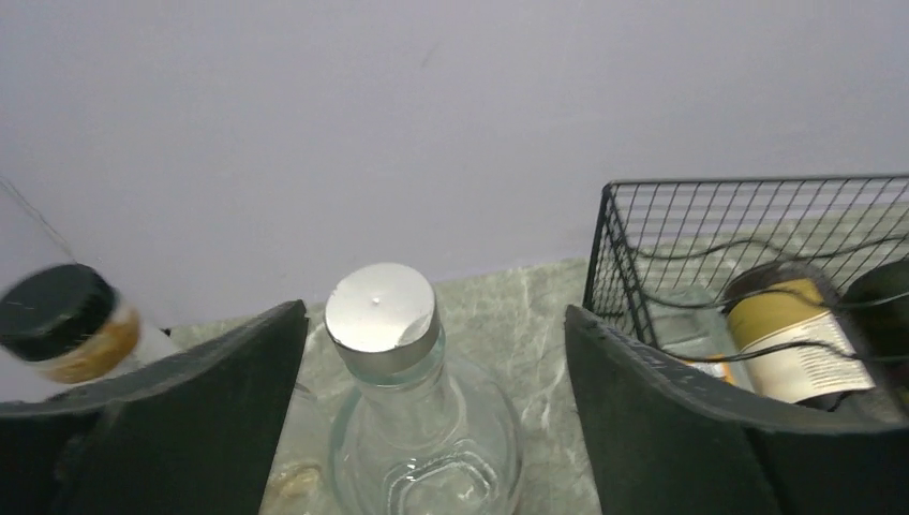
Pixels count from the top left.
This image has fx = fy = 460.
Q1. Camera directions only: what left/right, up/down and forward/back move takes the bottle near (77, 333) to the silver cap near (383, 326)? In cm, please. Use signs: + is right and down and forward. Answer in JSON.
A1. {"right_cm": 8.4, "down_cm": -0.2, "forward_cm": 0.3}

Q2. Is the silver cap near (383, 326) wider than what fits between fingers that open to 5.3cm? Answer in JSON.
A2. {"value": false}

